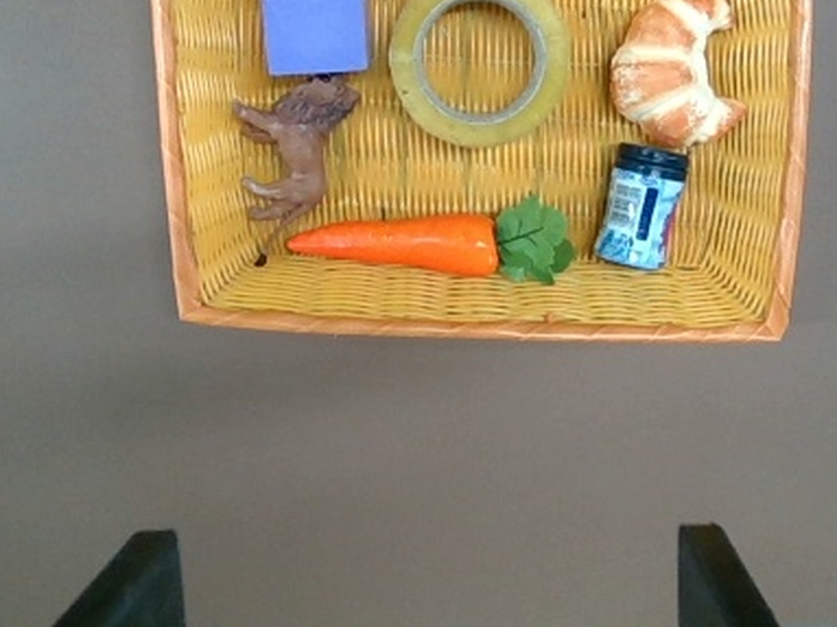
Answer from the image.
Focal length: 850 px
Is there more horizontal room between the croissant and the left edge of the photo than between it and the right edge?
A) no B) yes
B) yes
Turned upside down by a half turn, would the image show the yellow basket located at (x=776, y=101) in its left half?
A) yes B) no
A) yes
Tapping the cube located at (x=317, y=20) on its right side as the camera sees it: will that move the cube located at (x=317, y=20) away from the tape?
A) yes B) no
A) yes
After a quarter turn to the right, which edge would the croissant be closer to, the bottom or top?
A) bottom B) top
A) bottom
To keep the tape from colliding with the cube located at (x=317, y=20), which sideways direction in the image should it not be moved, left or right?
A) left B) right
A) left
